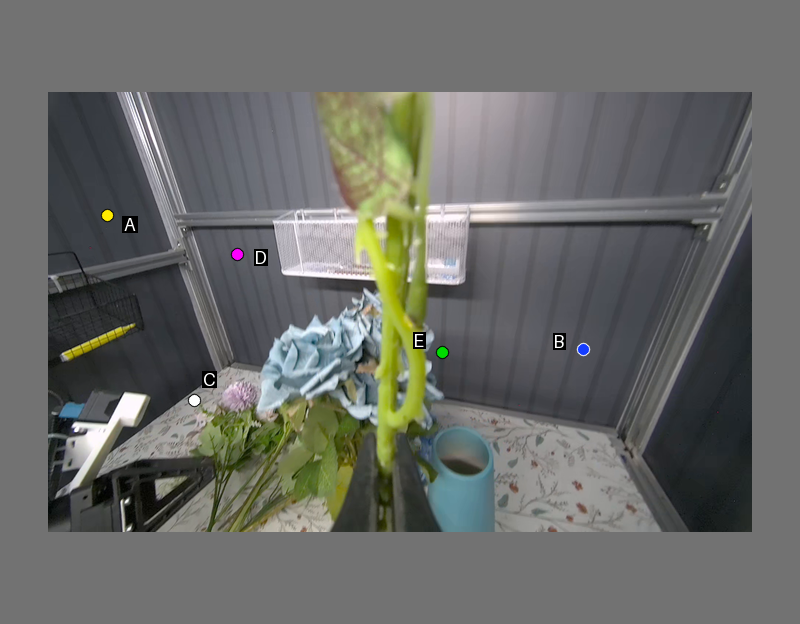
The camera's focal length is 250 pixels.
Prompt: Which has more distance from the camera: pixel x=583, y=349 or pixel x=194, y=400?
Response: pixel x=194, y=400

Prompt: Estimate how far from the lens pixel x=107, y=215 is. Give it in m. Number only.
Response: 0.593

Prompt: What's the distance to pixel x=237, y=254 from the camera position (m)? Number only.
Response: 0.724

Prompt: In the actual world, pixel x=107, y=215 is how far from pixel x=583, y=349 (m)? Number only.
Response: 1.142

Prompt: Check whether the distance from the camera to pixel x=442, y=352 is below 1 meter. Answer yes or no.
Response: Yes

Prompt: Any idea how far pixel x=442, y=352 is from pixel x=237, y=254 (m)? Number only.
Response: 0.641

